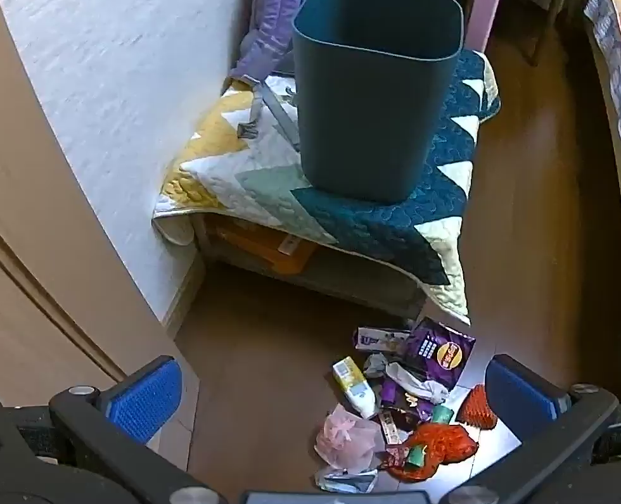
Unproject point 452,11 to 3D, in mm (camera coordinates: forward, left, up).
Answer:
(611, -204, 352)

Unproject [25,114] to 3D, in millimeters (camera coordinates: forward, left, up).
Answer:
(334, 239, 113)

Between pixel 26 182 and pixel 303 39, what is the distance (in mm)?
351

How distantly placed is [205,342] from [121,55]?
626 millimetres

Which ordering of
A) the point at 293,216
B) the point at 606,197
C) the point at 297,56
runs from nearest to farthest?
the point at 297,56
the point at 293,216
the point at 606,197

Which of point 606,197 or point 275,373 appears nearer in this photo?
point 275,373

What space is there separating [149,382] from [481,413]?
911 mm

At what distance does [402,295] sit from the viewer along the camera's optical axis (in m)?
0.94

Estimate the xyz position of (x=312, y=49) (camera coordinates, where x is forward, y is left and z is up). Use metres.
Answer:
(0.534, 0.000, 0.241)

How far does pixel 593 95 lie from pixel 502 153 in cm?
62.2

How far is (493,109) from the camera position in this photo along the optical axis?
1170mm

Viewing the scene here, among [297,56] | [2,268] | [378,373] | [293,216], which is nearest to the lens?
[2,268]

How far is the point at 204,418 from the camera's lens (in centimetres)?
91.1

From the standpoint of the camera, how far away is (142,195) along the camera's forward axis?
757mm

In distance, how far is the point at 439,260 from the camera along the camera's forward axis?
721 millimetres

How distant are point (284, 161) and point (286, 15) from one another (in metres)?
0.28

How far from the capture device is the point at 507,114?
1.42 meters

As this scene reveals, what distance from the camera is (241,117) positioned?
855 millimetres

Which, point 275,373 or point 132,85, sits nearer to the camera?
point 132,85

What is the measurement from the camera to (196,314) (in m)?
1.04

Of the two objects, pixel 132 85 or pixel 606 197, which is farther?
pixel 606 197

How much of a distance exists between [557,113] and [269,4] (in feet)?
3.73

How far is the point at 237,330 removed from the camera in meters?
1.02
